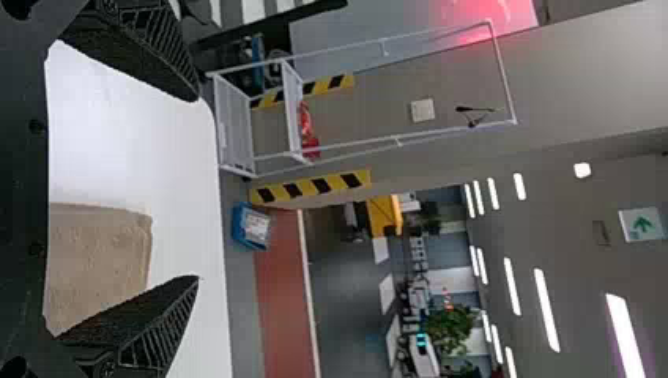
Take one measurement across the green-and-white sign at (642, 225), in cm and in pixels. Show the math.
Physical span ≈ 21.9 cm
Opposite edges: (640, 208), (644, 239)
Span in pixels = √((644 - 640)² + (239 - 208)²) = 31 px
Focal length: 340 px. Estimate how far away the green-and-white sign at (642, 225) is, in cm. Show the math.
Depth = focal length · physical span / span in pixels = 340 · 21.9 / 31 = 240.2 cm
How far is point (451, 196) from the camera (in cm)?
1371.9
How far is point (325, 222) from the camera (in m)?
3.87
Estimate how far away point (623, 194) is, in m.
2.85
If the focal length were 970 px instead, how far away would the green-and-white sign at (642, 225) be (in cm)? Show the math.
Depth = focal length · physical span / span in pixels = 970 · 21.9 / 31 = 685.3 cm
